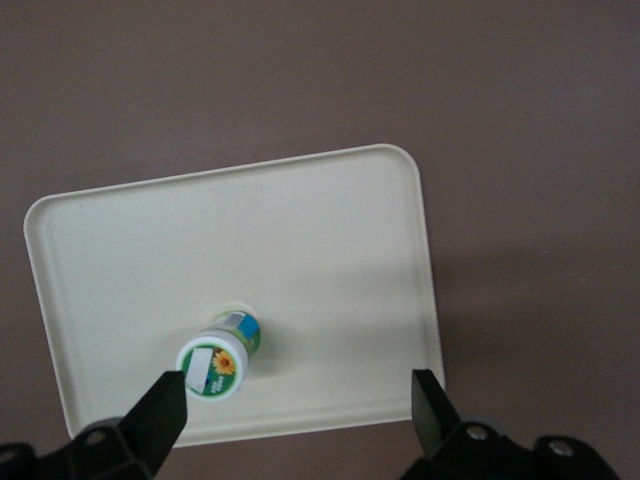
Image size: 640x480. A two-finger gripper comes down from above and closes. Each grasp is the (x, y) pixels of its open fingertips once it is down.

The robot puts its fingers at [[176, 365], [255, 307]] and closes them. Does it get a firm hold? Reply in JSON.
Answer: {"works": true}

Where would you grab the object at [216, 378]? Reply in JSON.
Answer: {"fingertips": [[186, 324], [259, 377]]}

